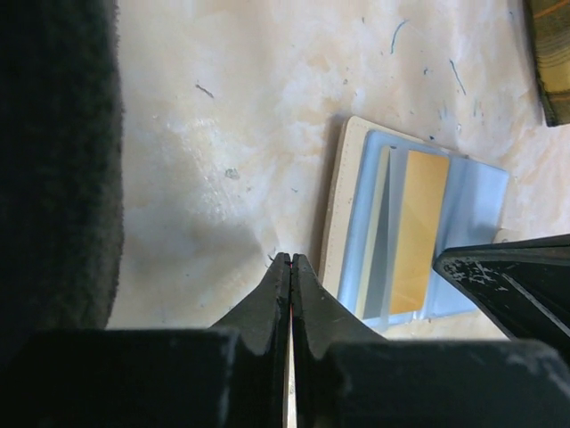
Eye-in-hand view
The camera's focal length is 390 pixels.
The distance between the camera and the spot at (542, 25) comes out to 0.23 m.
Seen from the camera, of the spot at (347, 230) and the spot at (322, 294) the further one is the spot at (347, 230).
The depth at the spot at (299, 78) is 0.16 m.
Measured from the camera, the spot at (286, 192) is 0.16 m away.
